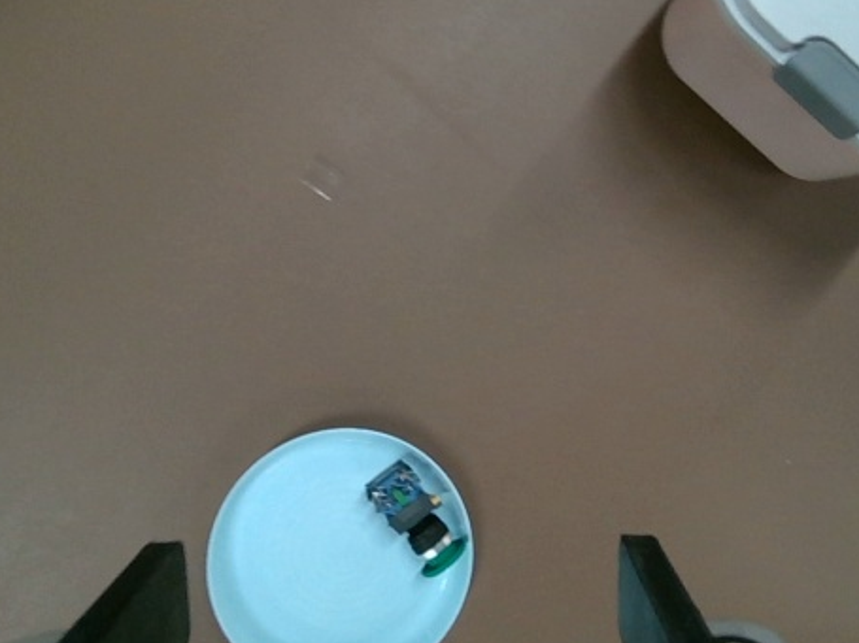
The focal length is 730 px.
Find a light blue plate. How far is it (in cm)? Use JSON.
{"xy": [323, 598], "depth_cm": 52.0}
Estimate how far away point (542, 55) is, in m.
0.569
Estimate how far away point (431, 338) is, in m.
0.545
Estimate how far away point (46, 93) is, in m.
0.508
